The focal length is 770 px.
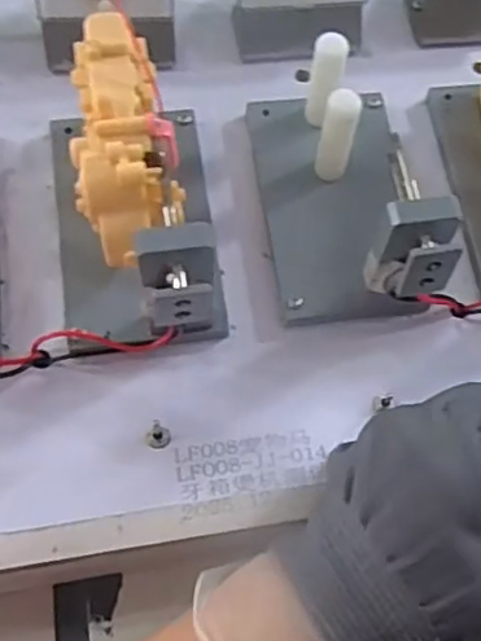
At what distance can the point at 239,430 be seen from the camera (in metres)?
0.329

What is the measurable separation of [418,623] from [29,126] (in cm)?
29.0

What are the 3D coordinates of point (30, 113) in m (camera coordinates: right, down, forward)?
(-0.104, -0.103, 0.396)

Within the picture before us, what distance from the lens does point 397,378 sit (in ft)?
1.110

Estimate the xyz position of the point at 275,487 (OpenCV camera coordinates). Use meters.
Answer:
(0.015, 0.070, 0.319)

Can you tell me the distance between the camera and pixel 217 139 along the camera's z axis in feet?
1.275

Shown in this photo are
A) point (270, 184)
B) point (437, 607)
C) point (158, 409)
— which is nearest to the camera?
point (437, 607)

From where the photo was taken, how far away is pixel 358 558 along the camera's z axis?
269 millimetres

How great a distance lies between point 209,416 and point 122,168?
0.111 metres

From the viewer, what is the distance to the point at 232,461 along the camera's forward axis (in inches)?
12.74

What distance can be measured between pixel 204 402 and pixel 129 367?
0.119 feet

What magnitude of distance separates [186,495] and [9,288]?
0.399 ft

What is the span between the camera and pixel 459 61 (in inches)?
16.48

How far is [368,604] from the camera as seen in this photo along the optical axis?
26.5cm

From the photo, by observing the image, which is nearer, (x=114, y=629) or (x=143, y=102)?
(x=143, y=102)

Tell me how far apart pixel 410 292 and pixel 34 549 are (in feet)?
0.580

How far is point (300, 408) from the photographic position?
1.093ft

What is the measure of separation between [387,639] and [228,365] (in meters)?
0.131

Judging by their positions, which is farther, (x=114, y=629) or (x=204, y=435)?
(x=114, y=629)

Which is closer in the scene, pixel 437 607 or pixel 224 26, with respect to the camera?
pixel 437 607

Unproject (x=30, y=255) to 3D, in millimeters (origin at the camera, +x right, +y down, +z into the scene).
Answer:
(-95, -29, 362)

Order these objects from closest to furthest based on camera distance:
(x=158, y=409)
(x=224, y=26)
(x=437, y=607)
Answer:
(x=437, y=607), (x=158, y=409), (x=224, y=26)

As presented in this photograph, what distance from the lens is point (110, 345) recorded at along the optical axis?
334 millimetres
